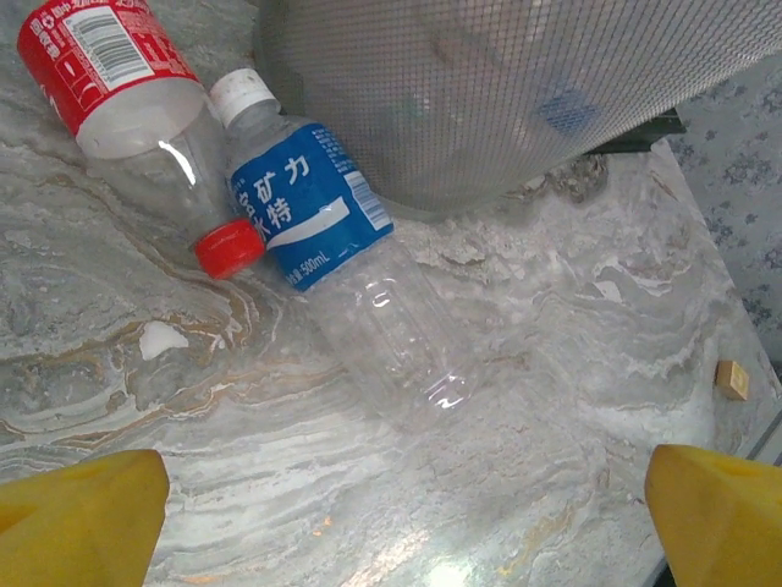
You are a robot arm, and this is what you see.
Prompt: Which way is the red label at (x=86, y=49) from the gripper, left or right?
Response: That's left.

Prompt: How much farther forward along the tool axis is the red label at (x=86, y=49) than the fingertips?
Response: 0.152 meters forward.

Prompt: Give the up/down error between the gripper's forward axis and the red label at (x=86, y=49), measured in the wrist camera view.
Response: You need 0.079 meters up.

